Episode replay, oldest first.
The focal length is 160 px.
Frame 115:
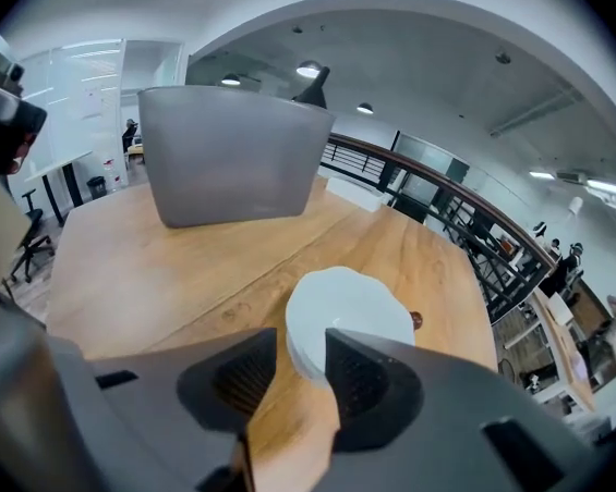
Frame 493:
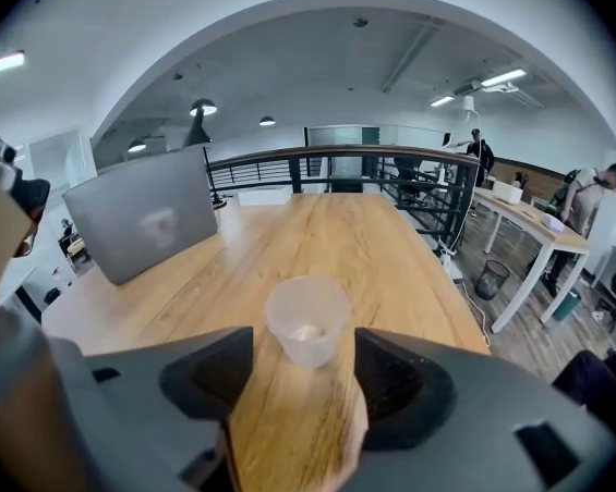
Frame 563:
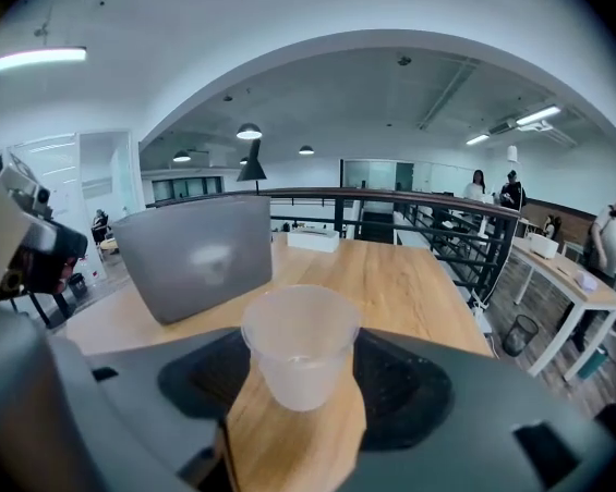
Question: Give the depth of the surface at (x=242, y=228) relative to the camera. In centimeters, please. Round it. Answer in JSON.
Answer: {"estimate_cm": 35}

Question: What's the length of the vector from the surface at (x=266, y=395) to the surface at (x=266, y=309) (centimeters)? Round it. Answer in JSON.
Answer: {"estimate_cm": 19}

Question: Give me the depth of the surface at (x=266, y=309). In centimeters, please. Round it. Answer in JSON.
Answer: {"estimate_cm": 10}

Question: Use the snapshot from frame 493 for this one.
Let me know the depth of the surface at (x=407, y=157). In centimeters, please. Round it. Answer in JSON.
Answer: {"estimate_cm": 92}

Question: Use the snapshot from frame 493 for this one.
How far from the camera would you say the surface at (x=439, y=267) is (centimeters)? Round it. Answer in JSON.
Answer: {"estimate_cm": 26}

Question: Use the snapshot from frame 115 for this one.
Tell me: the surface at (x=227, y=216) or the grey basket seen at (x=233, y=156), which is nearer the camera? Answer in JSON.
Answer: {"estimate": "grey basket seen at (x=233, y=156)"}

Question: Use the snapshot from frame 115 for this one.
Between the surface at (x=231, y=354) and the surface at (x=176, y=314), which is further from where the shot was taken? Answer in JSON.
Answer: {"estimate": "surface at (x=176, y=314)"}

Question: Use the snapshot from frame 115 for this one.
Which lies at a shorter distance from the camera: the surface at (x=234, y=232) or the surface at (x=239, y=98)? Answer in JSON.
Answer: {"estimate": "surface at (x=239, y=98)"}

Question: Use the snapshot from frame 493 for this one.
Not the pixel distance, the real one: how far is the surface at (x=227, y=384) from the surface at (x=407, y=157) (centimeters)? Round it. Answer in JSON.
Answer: {"estimate_cm": 129}

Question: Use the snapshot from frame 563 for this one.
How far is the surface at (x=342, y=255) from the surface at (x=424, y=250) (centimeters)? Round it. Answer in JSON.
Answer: {"estimate_cm": 40}

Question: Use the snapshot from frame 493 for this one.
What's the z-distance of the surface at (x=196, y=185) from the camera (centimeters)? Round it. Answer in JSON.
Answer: {"estimate_cm": 35}

